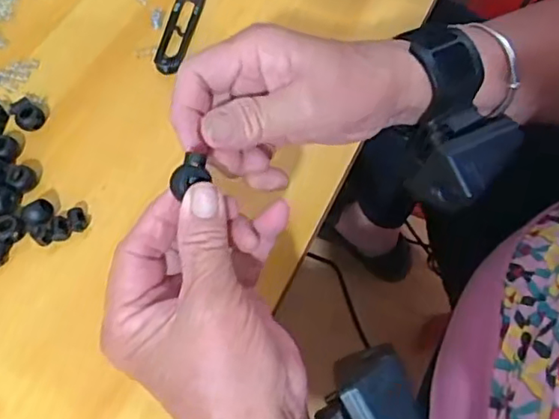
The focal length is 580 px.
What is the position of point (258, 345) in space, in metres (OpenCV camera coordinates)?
(-0.008, 0.052, 0.232)

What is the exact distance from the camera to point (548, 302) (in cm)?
28.5

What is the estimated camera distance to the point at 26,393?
0.321m

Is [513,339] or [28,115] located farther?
[28,115]

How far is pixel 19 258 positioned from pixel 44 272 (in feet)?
0.059

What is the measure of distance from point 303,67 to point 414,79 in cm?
5.5

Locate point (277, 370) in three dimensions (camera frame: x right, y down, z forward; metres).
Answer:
(0.000, 0.063, 0.235)

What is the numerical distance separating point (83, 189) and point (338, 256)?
49.9cm

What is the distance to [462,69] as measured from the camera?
276 mm

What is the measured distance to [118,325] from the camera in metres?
0.243

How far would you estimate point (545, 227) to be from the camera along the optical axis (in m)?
0.341

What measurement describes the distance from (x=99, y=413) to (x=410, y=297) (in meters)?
0.568

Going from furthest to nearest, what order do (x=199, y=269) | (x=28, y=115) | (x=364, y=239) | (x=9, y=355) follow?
(x=364, y=239)
(x=28, y=115)
(x=9, y=355)
(x=199, y=269)

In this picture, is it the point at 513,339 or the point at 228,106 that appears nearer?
the point at 228,106

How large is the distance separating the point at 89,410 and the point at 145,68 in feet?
0.731

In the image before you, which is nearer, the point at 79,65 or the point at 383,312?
the point at 79,65

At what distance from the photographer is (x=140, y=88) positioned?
0.403 m

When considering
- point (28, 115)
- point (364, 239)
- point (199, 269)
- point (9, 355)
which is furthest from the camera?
point (364, 239)

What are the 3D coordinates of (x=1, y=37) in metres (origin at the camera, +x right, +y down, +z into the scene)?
(-0.200, -0.125, 0.426)

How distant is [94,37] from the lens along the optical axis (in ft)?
1.403

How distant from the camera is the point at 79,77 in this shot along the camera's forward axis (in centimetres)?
41.0

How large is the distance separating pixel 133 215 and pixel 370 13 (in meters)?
0.232

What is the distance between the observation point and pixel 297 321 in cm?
81.9
